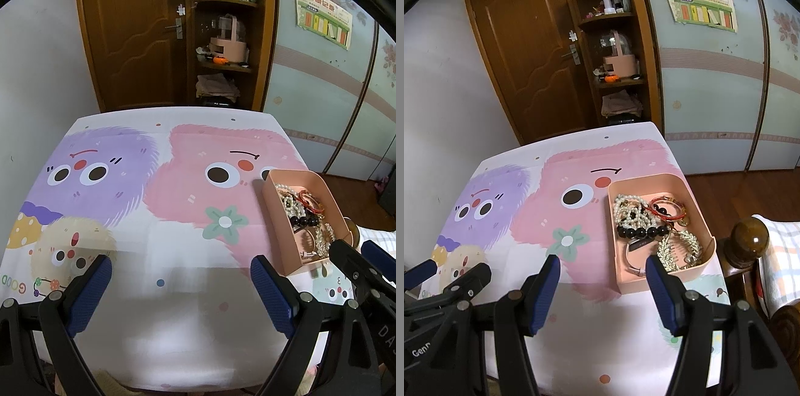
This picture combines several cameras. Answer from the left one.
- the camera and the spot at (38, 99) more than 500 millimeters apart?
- yes
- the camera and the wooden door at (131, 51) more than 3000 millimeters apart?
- no
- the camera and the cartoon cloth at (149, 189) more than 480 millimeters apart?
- no
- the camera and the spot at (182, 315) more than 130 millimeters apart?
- yes
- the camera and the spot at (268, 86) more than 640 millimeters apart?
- yes
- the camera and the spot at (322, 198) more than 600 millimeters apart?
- no
